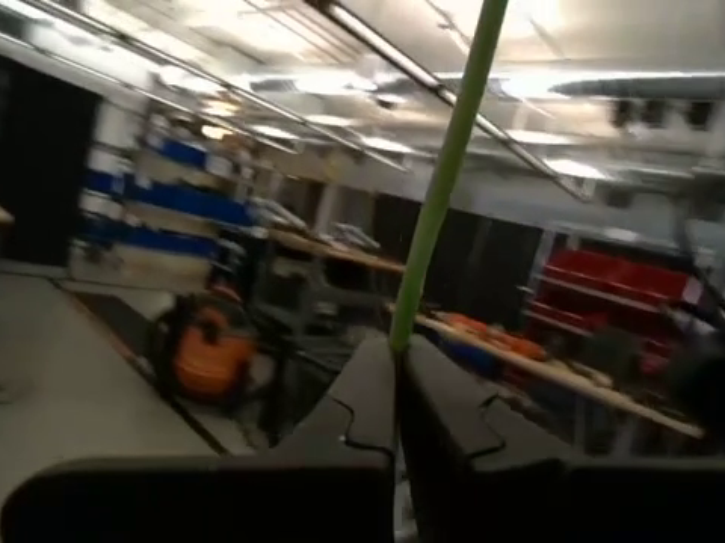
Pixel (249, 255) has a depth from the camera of 3.92 meters.
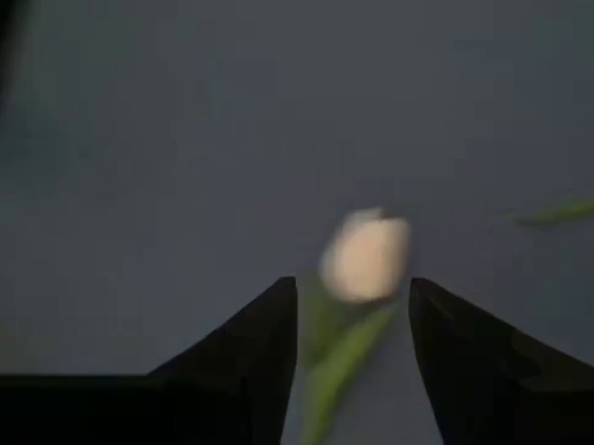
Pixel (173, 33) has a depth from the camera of 0.34 meters.
